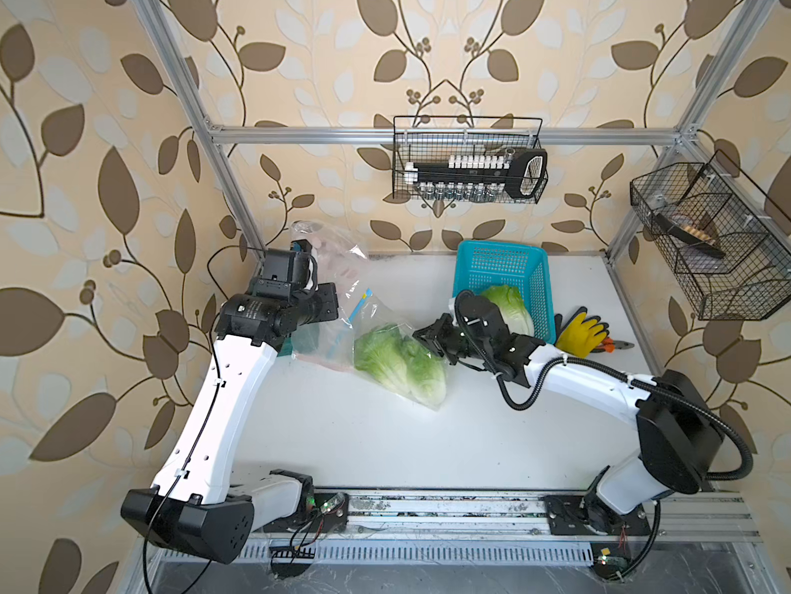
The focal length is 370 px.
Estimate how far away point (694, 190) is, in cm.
85.9
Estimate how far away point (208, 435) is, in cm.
40.3
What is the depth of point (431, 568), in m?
0.695
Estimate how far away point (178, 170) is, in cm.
84.4
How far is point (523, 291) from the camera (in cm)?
112.7
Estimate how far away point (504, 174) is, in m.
0.857
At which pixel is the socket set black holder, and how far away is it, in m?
(523, 173), 0.853 m
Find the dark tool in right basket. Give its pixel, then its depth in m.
(699, 239), 0.756 m
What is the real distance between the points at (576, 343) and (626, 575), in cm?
48.3
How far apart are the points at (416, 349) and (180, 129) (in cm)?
75.9
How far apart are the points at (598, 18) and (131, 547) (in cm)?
141.4
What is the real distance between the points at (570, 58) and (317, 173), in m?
0.684
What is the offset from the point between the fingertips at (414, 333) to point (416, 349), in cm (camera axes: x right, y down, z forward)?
0.3, 3.6, 0.7
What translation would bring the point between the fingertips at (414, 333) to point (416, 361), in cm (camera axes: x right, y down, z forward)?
0.4, 6.2, -0.1
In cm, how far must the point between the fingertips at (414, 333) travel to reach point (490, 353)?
22.0
